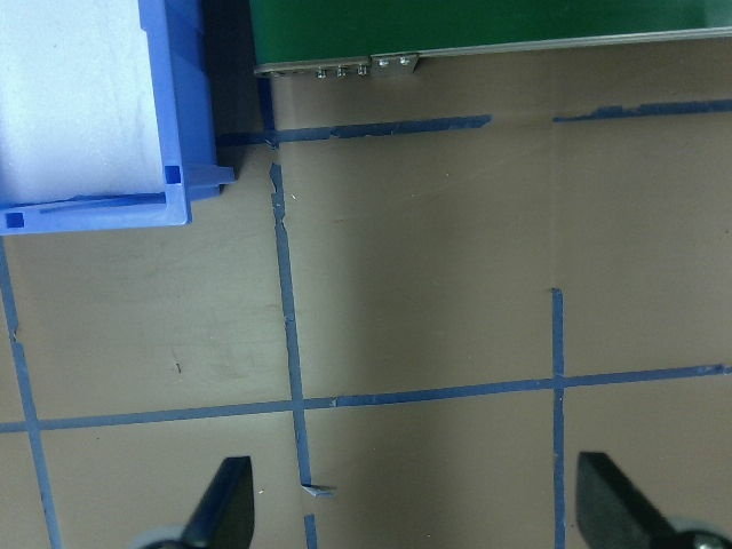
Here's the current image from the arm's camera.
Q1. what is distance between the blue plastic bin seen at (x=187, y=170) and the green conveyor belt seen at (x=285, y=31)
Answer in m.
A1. 0.122 meters

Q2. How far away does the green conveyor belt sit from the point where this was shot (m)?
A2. 0.359 meters

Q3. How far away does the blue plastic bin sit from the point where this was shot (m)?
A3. 0.320 meters

